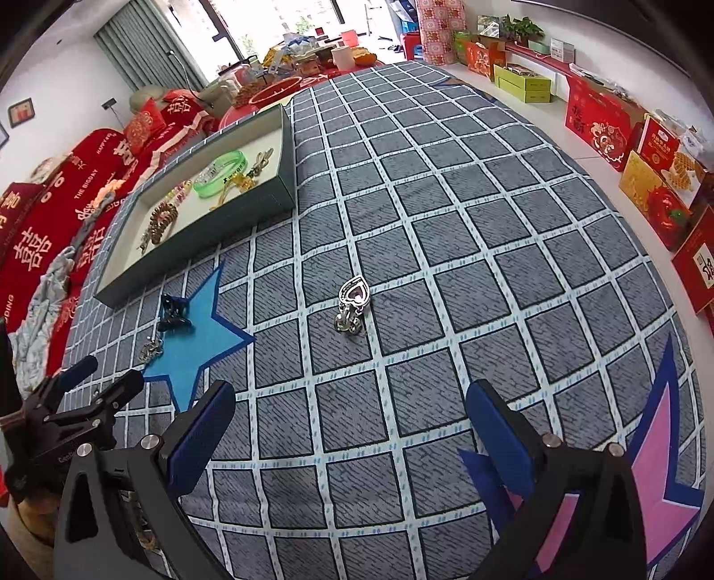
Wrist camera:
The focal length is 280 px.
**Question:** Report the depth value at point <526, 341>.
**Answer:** Somewhere near 11.8 cm.

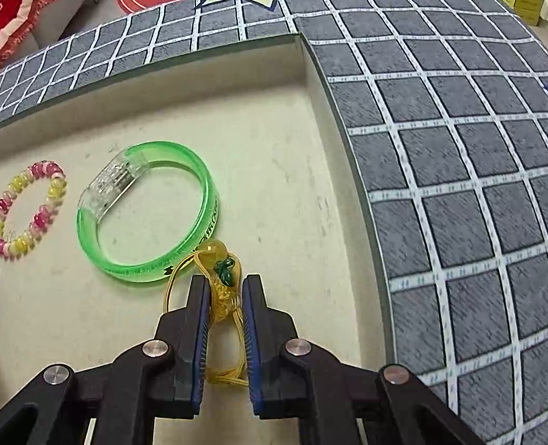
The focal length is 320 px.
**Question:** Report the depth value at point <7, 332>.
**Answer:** Somewhere near 13.4 cm.

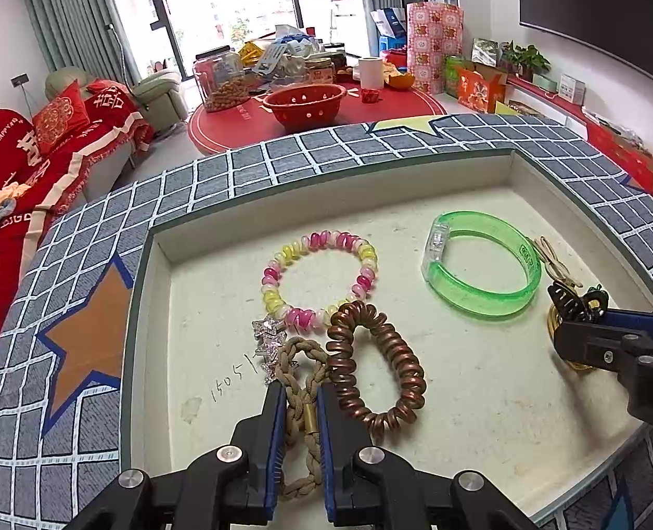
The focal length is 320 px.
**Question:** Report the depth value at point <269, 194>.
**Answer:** Somewhere near 20.2 cm.

